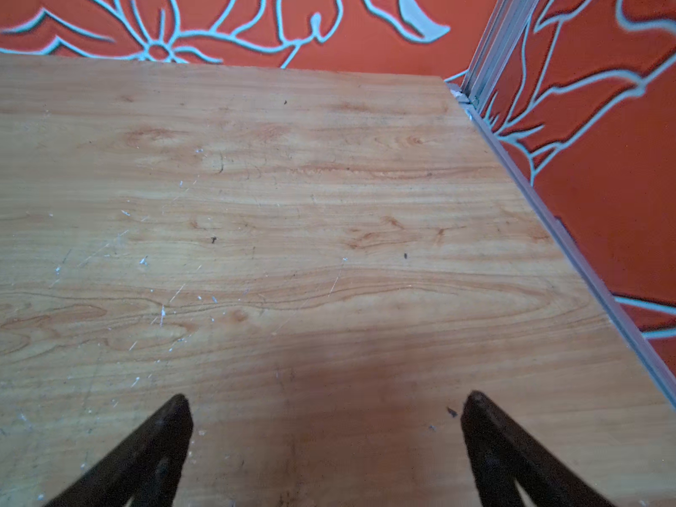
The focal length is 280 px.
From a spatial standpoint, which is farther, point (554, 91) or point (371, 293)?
point (554, 91)

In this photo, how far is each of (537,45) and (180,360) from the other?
47.9 cm

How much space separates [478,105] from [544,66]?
112mm

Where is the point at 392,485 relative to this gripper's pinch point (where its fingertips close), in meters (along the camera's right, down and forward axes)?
(0.029, 0.058, 0.047)

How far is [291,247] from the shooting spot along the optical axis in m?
0.220

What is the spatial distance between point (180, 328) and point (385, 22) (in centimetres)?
45.6

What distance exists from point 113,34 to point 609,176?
597 millimetres

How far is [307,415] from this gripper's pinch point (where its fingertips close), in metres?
0.070

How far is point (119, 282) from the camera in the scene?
0.609 feet

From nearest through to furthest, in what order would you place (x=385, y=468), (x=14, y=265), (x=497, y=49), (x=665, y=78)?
1. (x=385, y=468)
2. (x=14, y=265)
3. (x=665, y=78)
4. (x=497, y=49)

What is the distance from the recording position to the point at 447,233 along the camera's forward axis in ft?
0.816

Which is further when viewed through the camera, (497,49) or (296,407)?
(497,49)

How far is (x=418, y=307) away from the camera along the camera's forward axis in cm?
20.3

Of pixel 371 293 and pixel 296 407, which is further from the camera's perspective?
pixel 371 293

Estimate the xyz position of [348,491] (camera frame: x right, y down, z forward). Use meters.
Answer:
(0.005, 0.107, 0.140)

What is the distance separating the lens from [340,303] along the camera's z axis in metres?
0.198

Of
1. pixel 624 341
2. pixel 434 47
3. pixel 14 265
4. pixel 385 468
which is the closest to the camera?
pixel 385 468

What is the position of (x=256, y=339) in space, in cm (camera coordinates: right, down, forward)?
(-5.1, 5.0, 17.6)

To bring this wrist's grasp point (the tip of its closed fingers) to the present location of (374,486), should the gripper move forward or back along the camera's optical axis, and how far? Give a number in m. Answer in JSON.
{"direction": "forward", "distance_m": 0.046}

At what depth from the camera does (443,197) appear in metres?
0.276

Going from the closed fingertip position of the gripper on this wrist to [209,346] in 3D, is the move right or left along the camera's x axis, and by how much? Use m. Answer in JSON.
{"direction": "left", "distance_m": 0.075}

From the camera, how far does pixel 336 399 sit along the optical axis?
0.534 feet

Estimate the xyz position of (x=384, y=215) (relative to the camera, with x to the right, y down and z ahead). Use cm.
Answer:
(4.1, -3.2, 25.2)

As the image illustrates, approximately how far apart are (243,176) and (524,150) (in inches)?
13.76

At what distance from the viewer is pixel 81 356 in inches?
6.19

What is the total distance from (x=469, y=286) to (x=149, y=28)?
488 mm

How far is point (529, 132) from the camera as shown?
362mm
